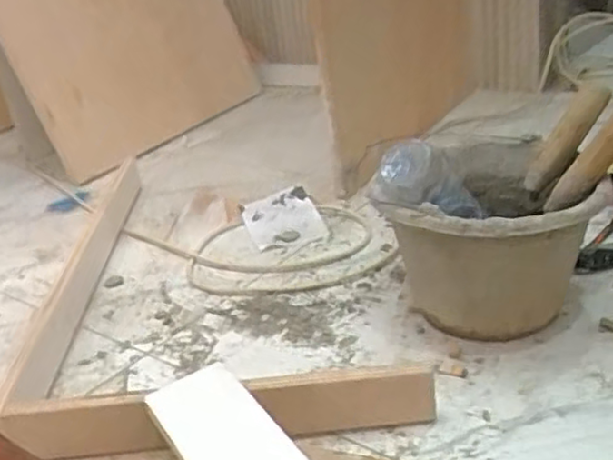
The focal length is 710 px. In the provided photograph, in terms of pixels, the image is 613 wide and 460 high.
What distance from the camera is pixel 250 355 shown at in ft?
2.506

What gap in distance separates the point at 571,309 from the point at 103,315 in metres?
0.548

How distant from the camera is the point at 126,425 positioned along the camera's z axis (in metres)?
0.632

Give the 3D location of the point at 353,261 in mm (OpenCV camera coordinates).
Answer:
(61, 40, 913)

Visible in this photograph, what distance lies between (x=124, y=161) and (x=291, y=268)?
0.524 m

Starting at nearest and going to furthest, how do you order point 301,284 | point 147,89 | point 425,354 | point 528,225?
point 528,225
point 425,354
point 301,284
point 147,89

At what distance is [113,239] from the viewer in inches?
42.59

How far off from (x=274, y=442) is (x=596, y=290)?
0.443m

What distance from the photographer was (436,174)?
654 millimetres

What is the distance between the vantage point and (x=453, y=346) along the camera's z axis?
0.718 m

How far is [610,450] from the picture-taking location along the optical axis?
0.572 metres

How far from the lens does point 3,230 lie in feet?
3.819

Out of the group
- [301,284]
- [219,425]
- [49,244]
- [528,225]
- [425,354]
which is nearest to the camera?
[219,425]

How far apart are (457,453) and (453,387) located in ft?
0.276

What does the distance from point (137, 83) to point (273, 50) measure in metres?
0.604

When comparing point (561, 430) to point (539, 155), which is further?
point (539, 155)

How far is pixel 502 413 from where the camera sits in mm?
628

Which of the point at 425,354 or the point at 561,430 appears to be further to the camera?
the point at 425,354

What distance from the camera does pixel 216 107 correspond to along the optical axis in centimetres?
160.2

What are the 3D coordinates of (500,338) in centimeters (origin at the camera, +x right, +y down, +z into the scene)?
(20.0, 11.2, 72.4)

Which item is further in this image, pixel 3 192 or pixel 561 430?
pixel 3 192

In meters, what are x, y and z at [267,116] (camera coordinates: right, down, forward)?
(-0.080, -0.231, 1.459)

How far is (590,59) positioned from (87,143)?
1.175 meters
